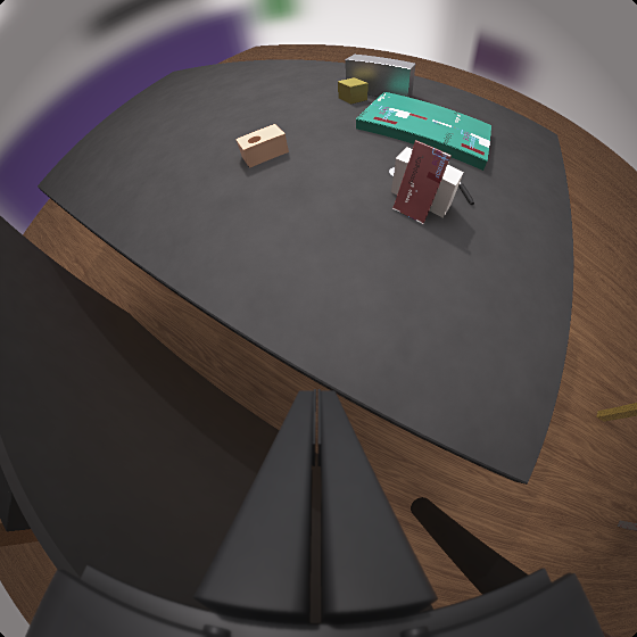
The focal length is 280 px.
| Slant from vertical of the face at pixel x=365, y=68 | 0 deg |
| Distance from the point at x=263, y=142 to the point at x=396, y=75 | 337 mm |
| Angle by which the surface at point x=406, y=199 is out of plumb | 24 deg |
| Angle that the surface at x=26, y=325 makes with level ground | 90 deg |
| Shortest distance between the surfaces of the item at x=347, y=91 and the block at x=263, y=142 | 196 mm |
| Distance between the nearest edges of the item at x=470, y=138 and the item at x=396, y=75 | 12 mm |
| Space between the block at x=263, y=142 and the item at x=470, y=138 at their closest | 133 mm |
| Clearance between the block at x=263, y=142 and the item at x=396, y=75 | 257 mm |
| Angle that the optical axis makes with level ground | 68 deg |
